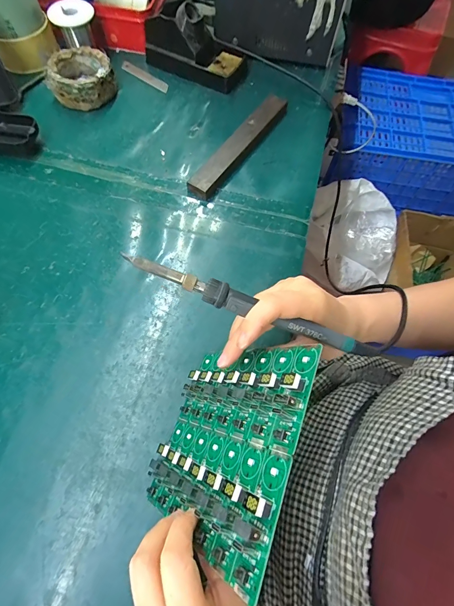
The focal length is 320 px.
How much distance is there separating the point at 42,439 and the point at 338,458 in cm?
27.5

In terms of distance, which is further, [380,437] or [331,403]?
[331,403]

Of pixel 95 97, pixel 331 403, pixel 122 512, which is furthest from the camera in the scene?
pixel 95 97

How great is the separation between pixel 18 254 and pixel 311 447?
15.25 inches

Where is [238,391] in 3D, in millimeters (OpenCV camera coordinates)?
(8, 64, 228)

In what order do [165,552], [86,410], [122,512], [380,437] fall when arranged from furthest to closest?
[86,410]
[122,512]
[380,437]
[165,552]

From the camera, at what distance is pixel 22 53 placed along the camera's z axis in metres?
0.464

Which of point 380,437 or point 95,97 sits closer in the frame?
point 380,437

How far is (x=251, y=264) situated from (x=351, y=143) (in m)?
0.781

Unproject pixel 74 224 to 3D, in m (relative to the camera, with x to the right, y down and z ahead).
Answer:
(-0.183, -0.095, 0.381)

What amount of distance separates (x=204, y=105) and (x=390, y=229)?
0.669 meters

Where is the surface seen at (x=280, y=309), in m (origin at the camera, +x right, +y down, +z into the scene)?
(0.037, 0.004, 0.217)

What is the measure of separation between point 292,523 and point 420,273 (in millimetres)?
1083

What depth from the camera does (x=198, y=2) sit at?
51.7cm

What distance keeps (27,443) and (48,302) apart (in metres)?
0.139

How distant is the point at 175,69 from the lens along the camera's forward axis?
492 millimetres

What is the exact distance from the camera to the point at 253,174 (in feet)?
1.397

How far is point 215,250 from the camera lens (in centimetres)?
37.7

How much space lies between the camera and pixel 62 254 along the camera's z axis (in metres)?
0.365

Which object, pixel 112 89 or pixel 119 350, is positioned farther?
pixel 112 89

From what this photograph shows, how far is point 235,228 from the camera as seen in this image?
389 millimetres

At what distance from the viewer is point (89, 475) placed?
0.908 feet

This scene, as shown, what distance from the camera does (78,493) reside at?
0.886ft
